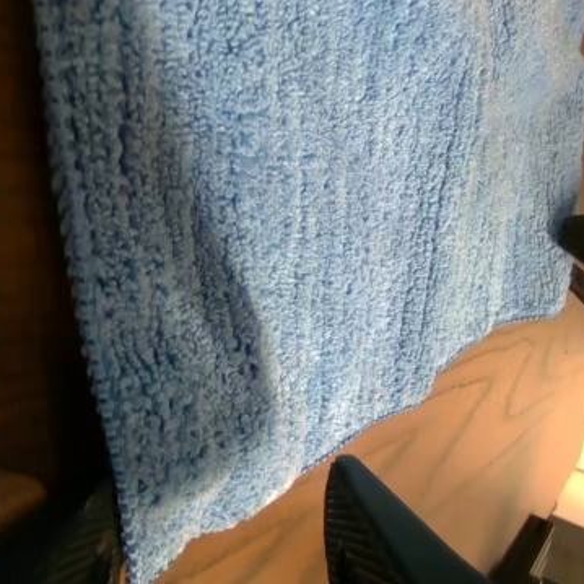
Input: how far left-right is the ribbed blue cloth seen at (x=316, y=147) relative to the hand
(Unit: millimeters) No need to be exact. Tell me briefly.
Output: Should be 21mm to the right.
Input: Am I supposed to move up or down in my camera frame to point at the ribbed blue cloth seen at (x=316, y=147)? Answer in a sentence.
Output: That's a move up.
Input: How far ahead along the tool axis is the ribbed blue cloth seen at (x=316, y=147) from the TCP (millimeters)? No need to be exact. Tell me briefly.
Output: Approximately 45mm.
